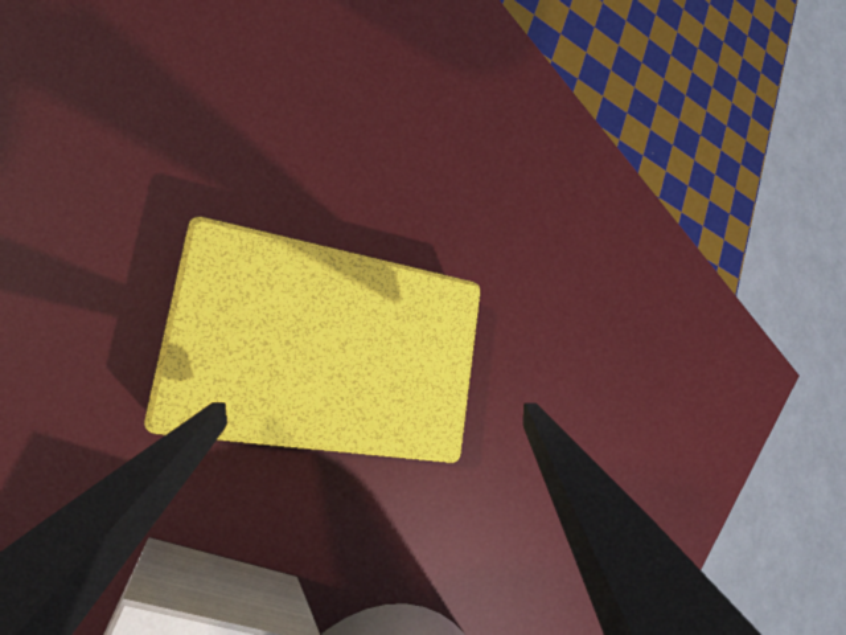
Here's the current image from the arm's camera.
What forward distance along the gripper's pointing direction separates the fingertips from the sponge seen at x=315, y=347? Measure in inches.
1.3

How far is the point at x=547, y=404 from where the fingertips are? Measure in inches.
4.6

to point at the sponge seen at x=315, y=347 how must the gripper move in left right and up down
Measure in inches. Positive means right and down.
-0.9, -0.3

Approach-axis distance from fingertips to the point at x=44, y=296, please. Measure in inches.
1.2

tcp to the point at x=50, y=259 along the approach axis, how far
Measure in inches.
1.4

